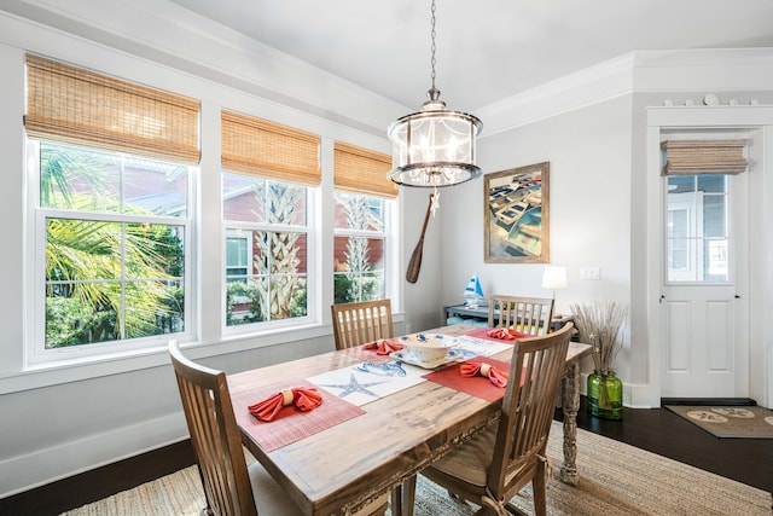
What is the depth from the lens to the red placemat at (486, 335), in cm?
227.6
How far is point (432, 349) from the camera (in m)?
1.60
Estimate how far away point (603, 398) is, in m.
2.68
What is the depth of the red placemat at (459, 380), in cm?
144.9
